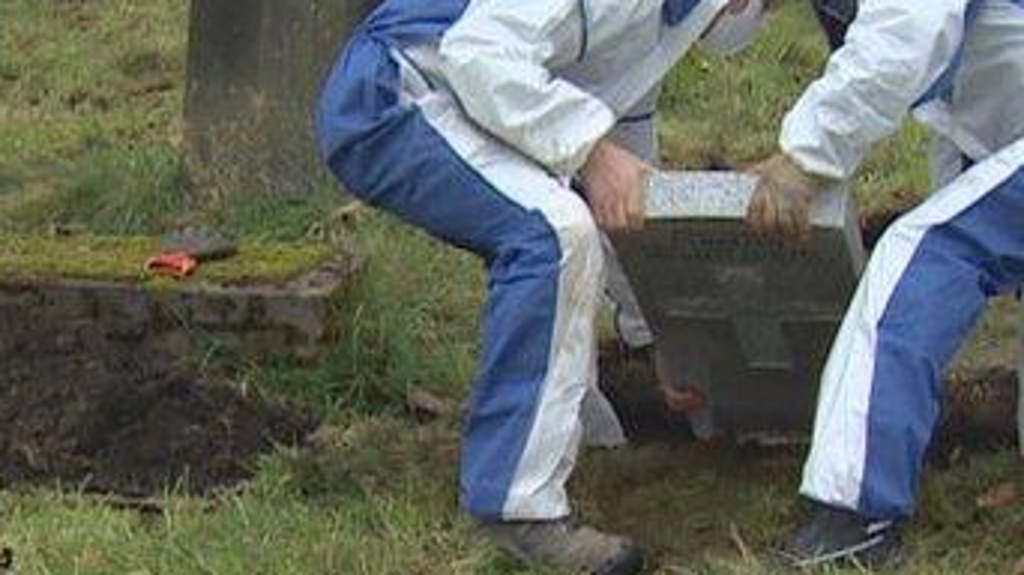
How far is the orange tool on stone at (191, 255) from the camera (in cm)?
576.2
